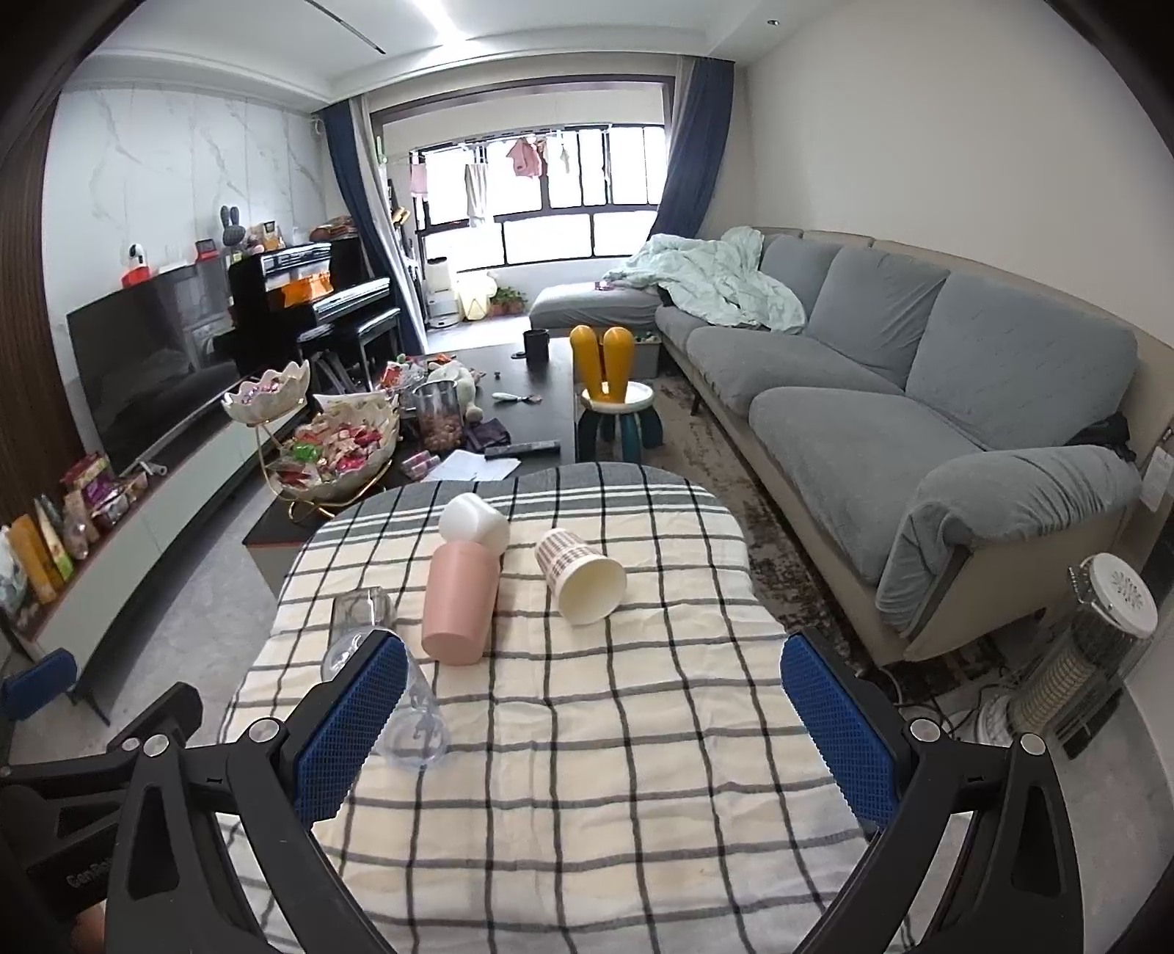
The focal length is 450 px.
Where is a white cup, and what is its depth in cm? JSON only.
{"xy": [470, 521], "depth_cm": 48.8}
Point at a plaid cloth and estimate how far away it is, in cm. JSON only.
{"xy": [629, 789], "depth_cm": 29.2}
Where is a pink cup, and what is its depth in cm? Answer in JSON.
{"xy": [462, 577], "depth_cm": 41.0}
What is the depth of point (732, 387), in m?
1.30
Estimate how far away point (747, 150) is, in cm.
249.0
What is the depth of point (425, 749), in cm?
31.0
